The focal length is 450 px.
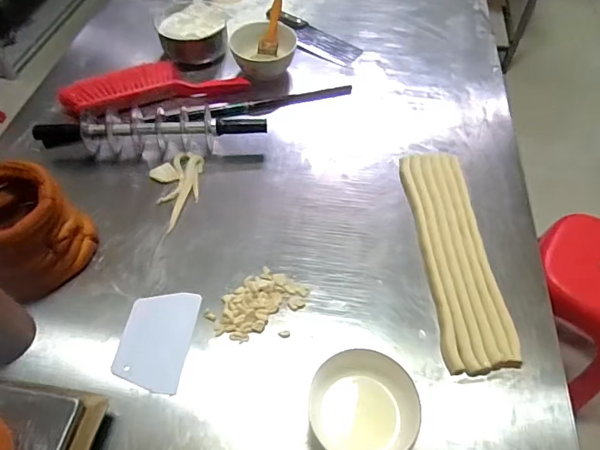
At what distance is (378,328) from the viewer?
683 mm

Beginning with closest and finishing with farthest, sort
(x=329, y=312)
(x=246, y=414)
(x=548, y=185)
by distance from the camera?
1. (x=246, y=414)
2. (x=329, y=312)
3. (x=548, y=185)

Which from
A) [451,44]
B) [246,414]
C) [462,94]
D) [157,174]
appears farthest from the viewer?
[451,44]

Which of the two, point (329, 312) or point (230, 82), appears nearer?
point (329, 312)

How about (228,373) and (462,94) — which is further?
(462,94)

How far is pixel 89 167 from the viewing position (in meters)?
0.923

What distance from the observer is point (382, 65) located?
108.8 centimetres

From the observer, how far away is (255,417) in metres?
0.613

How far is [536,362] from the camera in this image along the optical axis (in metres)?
0.651

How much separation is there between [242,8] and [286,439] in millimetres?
1149

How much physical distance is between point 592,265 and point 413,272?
2.405 feet

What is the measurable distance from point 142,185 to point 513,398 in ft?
2.373

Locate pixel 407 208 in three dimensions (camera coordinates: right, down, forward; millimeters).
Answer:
(197, -31, 821)

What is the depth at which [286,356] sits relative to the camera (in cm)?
66.2

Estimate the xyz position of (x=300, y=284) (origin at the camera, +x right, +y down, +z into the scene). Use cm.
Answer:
(0.1, 9.7, 73.0)

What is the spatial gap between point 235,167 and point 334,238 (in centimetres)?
25.5

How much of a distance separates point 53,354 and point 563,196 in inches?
91.74

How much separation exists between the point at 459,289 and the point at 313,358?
25.2cm

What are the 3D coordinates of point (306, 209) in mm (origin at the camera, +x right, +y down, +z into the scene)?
(13, -29, 832)

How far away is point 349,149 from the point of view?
0.926 m

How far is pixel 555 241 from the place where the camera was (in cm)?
124.4

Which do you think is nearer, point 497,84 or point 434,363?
point 434,363

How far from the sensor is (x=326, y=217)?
82.3 centimetres
